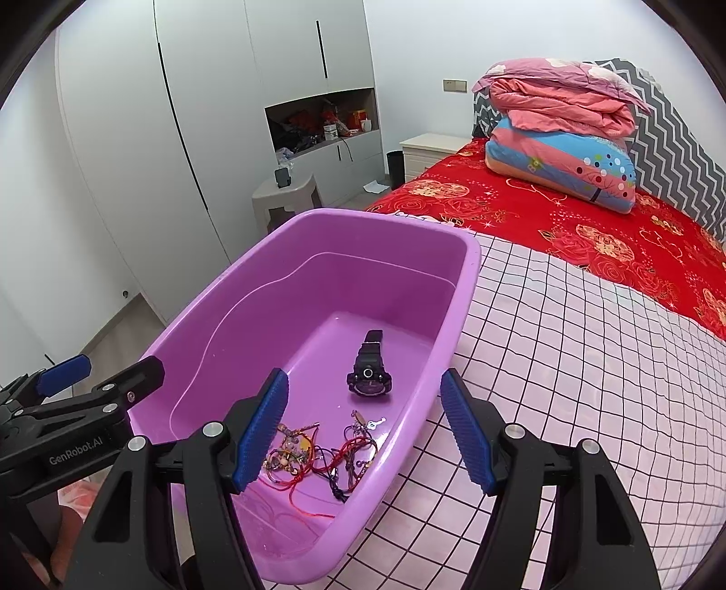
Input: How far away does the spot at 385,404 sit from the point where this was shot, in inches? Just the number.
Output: 13.9
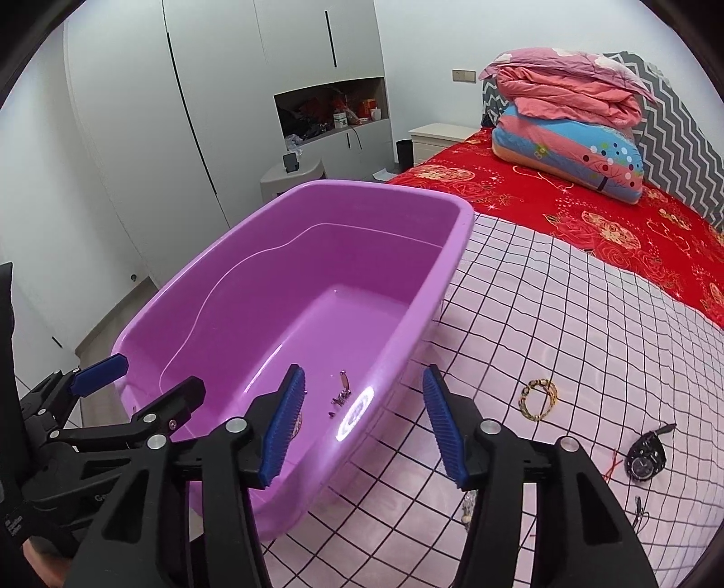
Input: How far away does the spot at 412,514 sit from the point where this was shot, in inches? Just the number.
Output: 9.0
